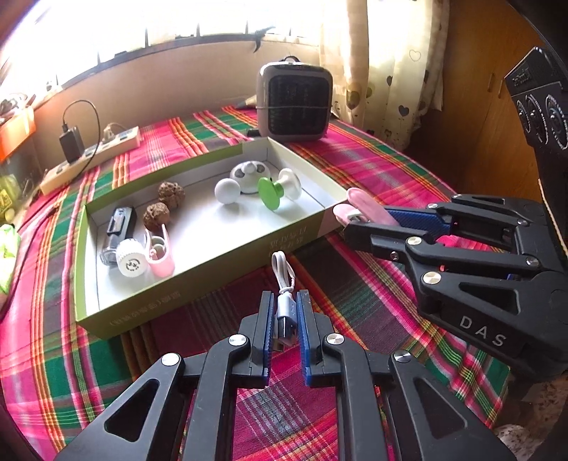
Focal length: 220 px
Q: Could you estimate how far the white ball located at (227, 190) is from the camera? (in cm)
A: Depth: 20.6 centimetres.
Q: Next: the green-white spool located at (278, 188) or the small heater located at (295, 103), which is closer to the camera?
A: the green-white spool
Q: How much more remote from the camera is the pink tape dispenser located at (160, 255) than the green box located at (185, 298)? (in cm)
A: About 2.2 centimetres further away.
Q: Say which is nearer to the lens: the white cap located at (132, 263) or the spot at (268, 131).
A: It's the white cap located at (132, 263).
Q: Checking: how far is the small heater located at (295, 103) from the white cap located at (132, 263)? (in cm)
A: Roughly 29.3 centimetres in a straight line.
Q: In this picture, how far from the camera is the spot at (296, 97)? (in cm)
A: 27.1 centimetres from the camera.
